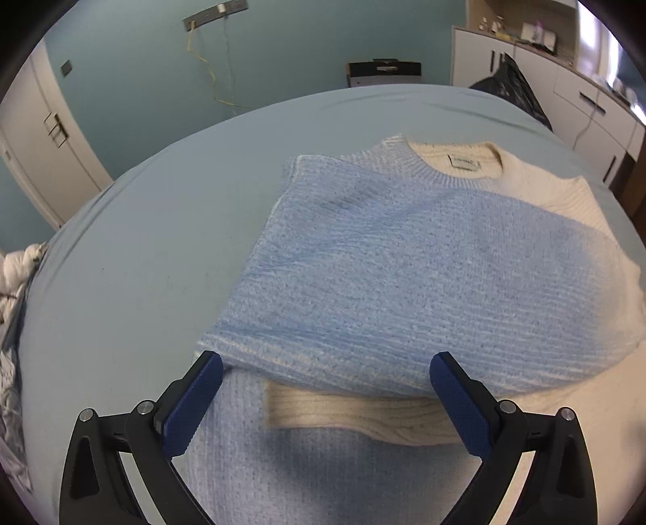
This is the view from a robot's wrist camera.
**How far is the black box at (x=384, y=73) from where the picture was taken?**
about 977 mm

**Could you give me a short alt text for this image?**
Robot gripper above a blue and cream sweater on a pale blue sheet.

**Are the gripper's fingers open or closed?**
Open, spread wide apart

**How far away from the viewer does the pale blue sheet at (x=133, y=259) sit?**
about 306 mm

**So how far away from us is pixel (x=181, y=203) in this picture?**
about 351 mm

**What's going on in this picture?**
A two-fingered black gripper is poised over a blue and cream knitted sweater lying on a surface covered in pale blue fabric, in a room with teal walls and white cabinets.

